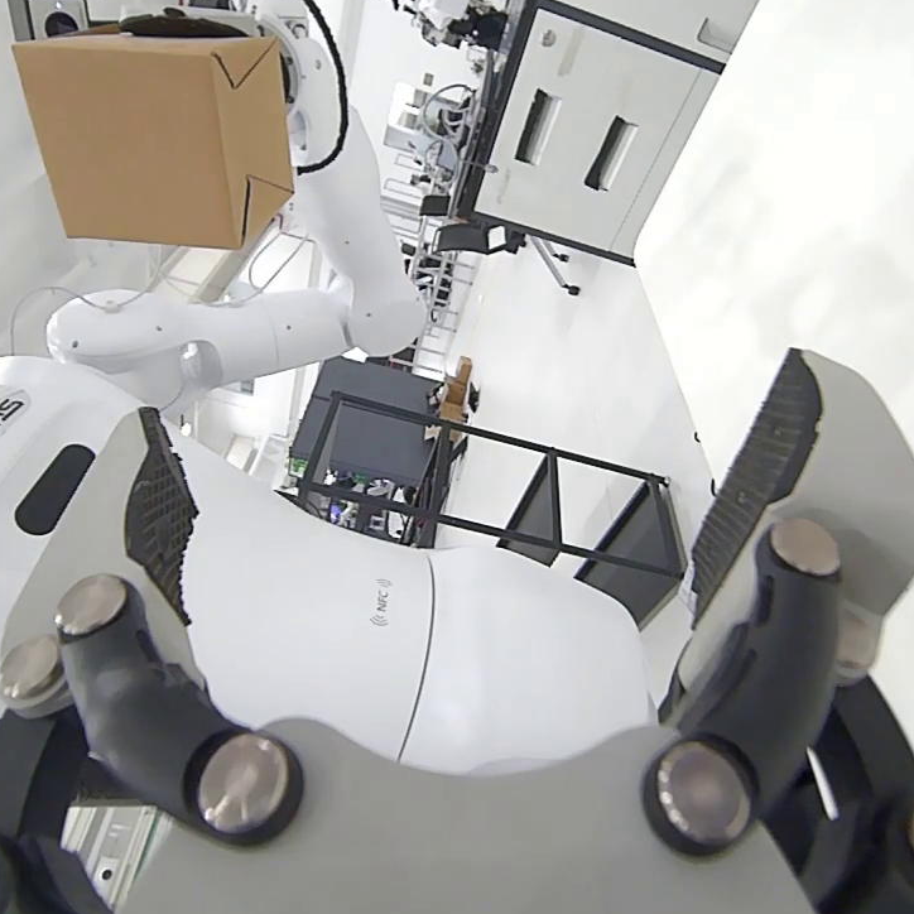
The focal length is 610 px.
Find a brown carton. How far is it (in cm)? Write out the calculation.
Pixel: (160, 139)
Opposite edges: (153, 38), (153, 243)
Apparent size = 243 − 38 = 205 px
Real size ≈ 8.2 cm
Distance = focal length × real size ÷ apparent size = 610 × 8.2 ÷ 205 = 24.4 cm
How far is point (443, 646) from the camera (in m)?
0.429
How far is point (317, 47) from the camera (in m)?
0.426
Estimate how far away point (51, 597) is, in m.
0.083
